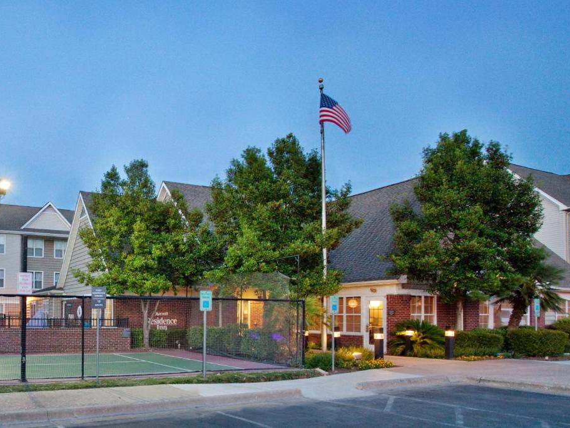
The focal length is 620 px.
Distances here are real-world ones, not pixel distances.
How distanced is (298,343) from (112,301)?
13.0 meters

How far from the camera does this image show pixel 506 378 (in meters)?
17.4

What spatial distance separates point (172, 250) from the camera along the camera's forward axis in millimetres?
26625

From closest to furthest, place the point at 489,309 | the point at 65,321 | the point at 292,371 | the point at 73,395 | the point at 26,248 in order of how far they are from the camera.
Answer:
the point at 73,395, the point at 292,371, the point at 65,321, the point at 489,309, the point at 26,248

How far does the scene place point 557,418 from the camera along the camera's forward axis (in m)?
12.2

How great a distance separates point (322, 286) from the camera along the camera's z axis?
22.4m

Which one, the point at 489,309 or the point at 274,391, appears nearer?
the point at 274,391

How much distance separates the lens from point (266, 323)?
20.6 m

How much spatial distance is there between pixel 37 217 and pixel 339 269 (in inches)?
1186

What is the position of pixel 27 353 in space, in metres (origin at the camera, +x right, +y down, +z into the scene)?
(-9.26, 4.99, 22.28)

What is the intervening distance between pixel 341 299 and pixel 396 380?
34.8ft

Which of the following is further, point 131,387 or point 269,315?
point 269,315

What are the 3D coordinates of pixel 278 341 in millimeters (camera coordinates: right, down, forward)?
(-221, 4062, 19952)

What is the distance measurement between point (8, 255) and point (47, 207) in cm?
469

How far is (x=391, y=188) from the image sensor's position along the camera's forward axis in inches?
1249

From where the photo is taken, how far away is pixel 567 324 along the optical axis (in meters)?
28.6

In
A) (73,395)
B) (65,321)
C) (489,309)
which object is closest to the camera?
(73,395)

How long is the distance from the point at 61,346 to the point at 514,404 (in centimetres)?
1675

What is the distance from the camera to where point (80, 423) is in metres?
11.0

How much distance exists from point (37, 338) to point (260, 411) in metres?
13.3

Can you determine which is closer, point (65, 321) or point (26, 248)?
point (65, 321)

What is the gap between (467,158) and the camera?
2463 centimetres

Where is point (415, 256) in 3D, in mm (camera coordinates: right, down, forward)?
(4937, 1607, 23632)
